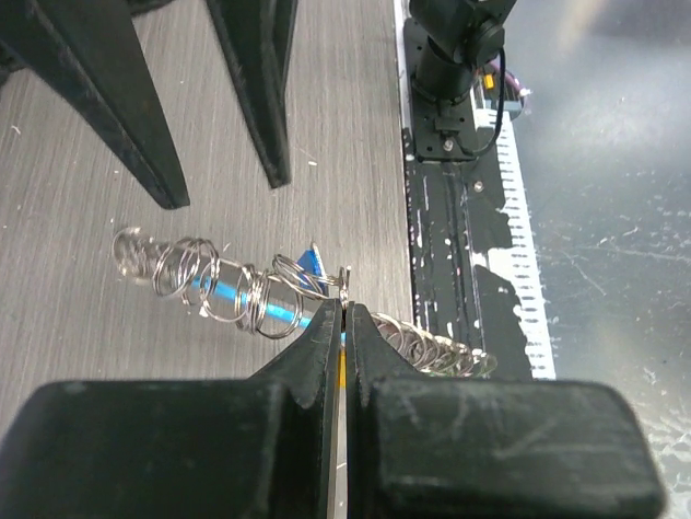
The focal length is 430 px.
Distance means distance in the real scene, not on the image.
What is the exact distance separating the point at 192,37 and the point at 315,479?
544 mm

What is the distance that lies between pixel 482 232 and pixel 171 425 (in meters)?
0.434

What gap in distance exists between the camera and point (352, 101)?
481 millimetres

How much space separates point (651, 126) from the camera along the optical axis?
508 mm

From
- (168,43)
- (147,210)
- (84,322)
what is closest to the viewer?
(84,322)

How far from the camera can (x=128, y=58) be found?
0.385 feet

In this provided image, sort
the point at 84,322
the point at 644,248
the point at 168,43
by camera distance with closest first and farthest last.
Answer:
1. the point at 84,322
2. the point at 644,248
3. the point at 168,43

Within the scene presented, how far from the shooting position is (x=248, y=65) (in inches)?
4.03

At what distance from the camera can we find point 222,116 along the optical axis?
457 mm

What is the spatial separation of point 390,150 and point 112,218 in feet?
0.946

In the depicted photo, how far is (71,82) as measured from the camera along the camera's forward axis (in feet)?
0.320

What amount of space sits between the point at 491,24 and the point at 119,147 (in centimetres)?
36.1

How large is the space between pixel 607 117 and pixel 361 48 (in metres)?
0.306

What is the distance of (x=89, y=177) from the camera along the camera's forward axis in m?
0.418

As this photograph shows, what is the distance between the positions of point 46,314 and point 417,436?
432 millimetres

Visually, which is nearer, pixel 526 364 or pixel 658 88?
pixel 526 364

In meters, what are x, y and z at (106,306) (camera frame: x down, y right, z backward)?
(0.041, -0.212, -0.378)

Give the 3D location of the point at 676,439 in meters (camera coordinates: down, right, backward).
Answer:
(0.163, 0.299, -0.383)

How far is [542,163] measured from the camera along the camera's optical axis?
47.5cm

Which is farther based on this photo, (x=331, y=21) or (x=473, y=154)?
(x=331, y=21)

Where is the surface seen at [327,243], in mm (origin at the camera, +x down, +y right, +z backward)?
(-15, -17, -419)

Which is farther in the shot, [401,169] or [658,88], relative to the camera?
[658,88]

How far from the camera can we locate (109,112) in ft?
0.342
